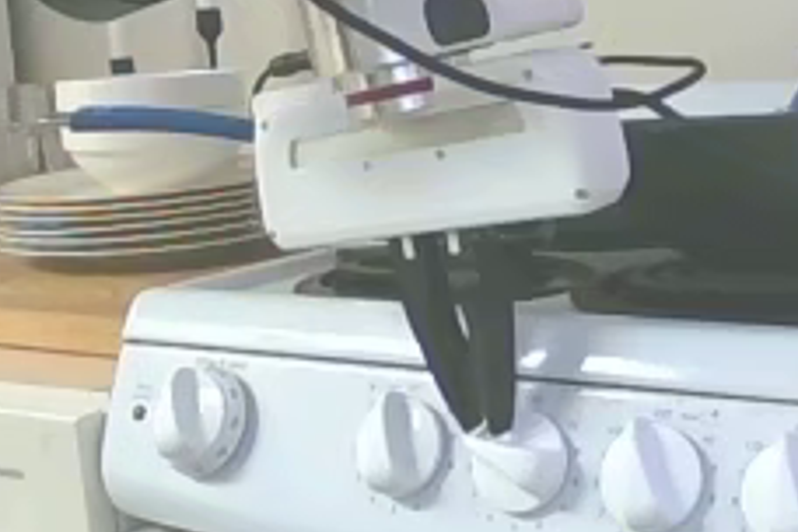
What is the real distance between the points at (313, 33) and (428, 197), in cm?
9.1
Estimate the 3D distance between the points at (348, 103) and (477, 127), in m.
0.068
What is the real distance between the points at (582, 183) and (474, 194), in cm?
5.8
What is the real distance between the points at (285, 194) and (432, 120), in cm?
10.1
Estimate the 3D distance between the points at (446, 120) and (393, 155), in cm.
3.5
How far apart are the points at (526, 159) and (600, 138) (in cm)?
3.4
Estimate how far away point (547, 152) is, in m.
0.597
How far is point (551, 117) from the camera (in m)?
0.587
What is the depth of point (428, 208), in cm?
63.8
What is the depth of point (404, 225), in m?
0.649
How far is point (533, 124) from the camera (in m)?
0.599
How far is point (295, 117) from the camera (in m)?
0.672
